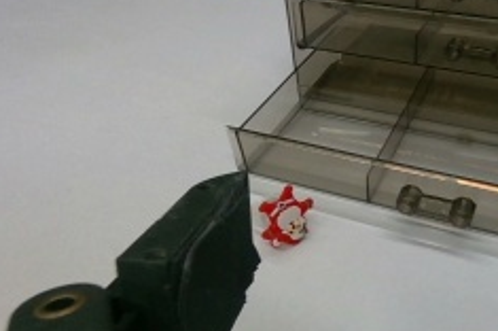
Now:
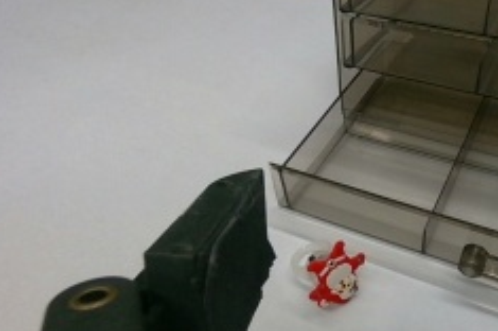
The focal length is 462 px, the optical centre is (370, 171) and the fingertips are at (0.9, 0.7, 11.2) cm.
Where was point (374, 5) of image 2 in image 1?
out of view
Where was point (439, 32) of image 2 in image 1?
[376, 8]
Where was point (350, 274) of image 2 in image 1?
[300, 217]
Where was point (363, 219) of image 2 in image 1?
[314, 177]
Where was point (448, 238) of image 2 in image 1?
[390, 188]
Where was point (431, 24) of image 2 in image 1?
[369, 1]
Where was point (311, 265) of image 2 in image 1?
[262, 206]
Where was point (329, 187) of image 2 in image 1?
[282, 145]
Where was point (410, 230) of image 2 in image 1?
[355, 184]
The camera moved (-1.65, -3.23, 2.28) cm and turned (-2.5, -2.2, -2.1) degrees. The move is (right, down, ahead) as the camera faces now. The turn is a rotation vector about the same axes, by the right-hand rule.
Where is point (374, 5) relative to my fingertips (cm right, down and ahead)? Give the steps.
In image 1: out of view, so can't triangulate
Depth by eye ≈ 23.5 cm
Right of the camera = (x - centre x) * depth / focal length = (374 - 370) * 23.5 / 462 = 0.2 cm
Down from the camera = (y - centre y) * depth / focal length = (5 - 171) * 23.5 / 462 = -8.4 cm
From the fingertips = (right, down, depth) - fingertips = (0.2, -8.4, 23.5) - (0.9, 0.7, 11.2) = (-0.7, -9.1, 12.3) cm
Between the fingers? no
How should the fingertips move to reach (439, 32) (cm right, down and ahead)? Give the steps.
In image 1: (376, 8)
Lens distortion: small
Without the rotation = (376, 8) rotated by (2.5, 2.2, 2.1) degrees = (400, -15)
Shift in y = -15 - 32 = -47 px
Pixels from centre = -15 - 171 = -186 px
Depth = (focal length * move down - pixels from centre * move ahead) / shift = (462 * (-3.23) - (-186) * 2.28) / (-47) = (-1492.26 - (-424.08)) / (-47) = -1068.18 / (-47) = 22.7 cm
Right of the camera = (x - centre x) * depth / focal length = (439 - 370) * 22.7 / 462 = 3.4 cm
Down from the camera = (y - centre y) * depth / focal length = (32 - 171) * 22.7 / 462 = -6.8 cm
From the fingertips = (right, down, depth) - fingertips = (3.4, -6.8, 22.7) - (0.9, 0.7, 11.2) = (2.5, -7.5, 11.5) cm
Between the fingers? no
